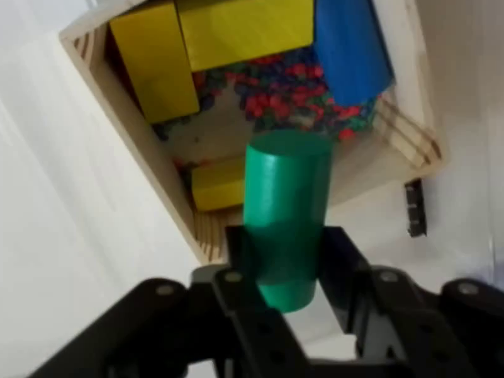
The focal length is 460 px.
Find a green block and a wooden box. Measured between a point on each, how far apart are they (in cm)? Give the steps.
Green block: at (288, 186), depth ~ 14.7 cm
Wooden box: at (139, 145), depth ~ 21.7 cm
Gap across the image ~ 6.1 cm
Depth gap = 21.7 - 14.7 = 7.0 cm
Distance = sqrt(gap across the image**2 + depth gap**2) = sqrt(6.1**2 + 7.0**2) = 9.3 cm
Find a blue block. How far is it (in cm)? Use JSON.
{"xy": [352, 45], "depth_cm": 21.7}
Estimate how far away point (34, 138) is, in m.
0.267
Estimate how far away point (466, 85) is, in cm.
27.6
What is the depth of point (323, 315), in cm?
35.6
